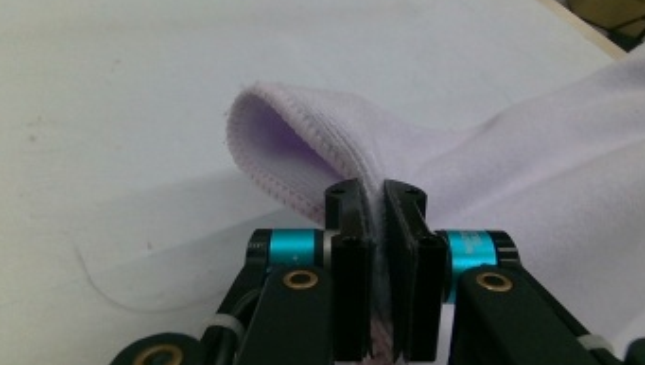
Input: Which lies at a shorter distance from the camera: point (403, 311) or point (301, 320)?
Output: point (301, 320)
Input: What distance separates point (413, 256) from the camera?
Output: 7.9 centimeters
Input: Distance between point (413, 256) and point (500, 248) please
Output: 1.9 centimeters
